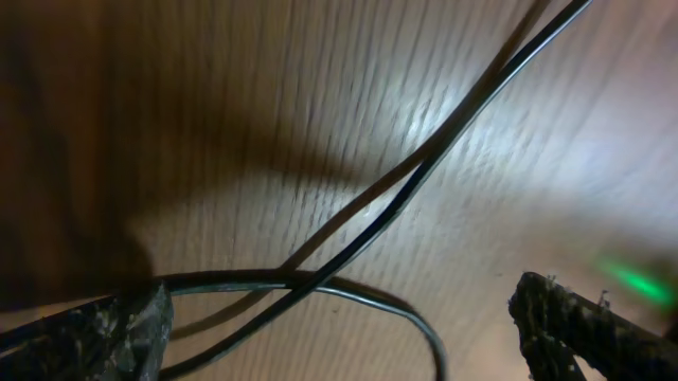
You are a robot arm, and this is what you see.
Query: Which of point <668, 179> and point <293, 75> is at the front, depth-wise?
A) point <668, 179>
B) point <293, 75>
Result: B
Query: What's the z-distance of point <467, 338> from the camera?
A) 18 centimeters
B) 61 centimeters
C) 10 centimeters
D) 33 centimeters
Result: A
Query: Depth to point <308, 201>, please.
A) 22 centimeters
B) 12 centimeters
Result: B
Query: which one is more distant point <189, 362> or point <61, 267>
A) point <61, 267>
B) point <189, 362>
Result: B
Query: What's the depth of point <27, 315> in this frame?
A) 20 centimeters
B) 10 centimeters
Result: B
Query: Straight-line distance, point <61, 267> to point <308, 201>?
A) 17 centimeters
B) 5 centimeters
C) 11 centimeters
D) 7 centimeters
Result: D
